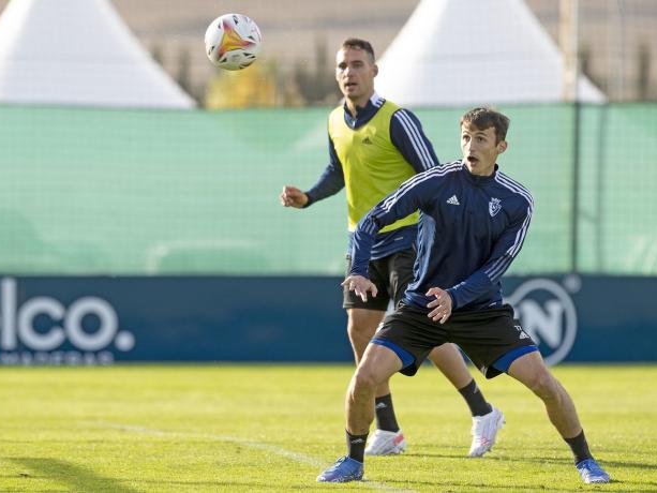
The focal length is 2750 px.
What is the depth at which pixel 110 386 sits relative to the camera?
28.4 m

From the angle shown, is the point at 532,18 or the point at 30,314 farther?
the point at 532,18

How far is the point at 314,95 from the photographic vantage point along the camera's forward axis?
131ft

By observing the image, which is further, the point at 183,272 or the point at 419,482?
the point at 183,272

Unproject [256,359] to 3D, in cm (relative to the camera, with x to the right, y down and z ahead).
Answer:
(-88, 138, 3360)

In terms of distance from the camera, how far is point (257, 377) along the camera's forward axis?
3074 centimetres

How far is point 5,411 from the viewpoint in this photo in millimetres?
23563

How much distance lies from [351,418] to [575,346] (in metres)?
18.5

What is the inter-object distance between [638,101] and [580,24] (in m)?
2.31

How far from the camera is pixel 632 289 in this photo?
33.5 m

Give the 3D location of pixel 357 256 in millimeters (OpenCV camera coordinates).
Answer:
(159, 56, 15070)

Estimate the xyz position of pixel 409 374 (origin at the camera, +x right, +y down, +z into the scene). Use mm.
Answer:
(454, 713, 15310)

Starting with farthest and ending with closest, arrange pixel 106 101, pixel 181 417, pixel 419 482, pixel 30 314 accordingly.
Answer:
pixel 106 101 → pixel 30 314 → pixel 181 417 → pixel 419 482

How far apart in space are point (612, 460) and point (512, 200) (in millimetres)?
2636

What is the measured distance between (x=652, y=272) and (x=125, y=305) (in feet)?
21.3

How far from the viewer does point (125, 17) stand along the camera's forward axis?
43112 mm

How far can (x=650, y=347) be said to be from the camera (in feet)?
110

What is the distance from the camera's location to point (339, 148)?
18.1m

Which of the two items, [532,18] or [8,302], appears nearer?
[8,302]

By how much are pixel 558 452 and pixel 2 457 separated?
11.8ft

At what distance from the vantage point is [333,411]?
2394 cm

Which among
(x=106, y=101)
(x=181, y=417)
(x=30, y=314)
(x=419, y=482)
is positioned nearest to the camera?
(x=419, y=482)

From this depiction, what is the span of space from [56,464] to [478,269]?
10.3ft
